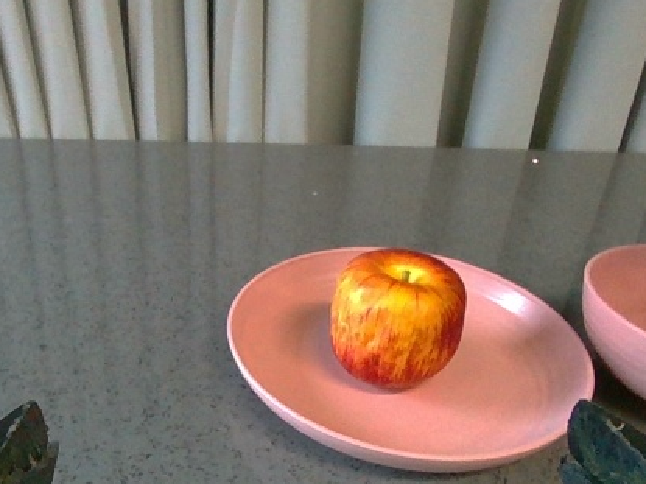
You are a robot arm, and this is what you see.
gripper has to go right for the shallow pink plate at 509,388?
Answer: Yep
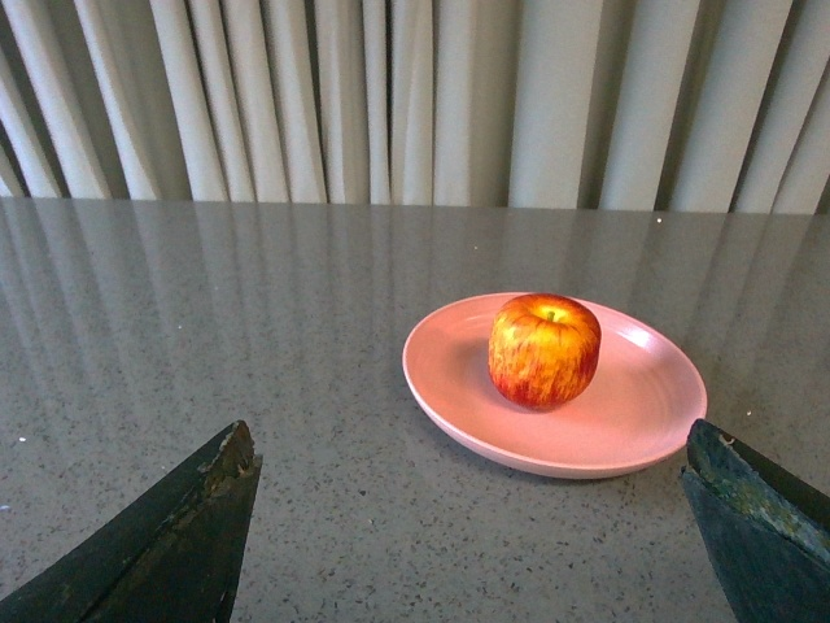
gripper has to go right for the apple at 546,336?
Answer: Yep
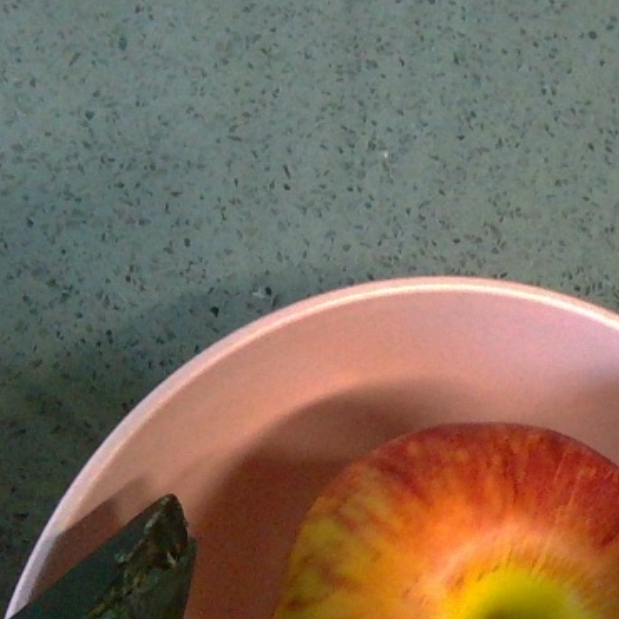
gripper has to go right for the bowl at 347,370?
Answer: Nope
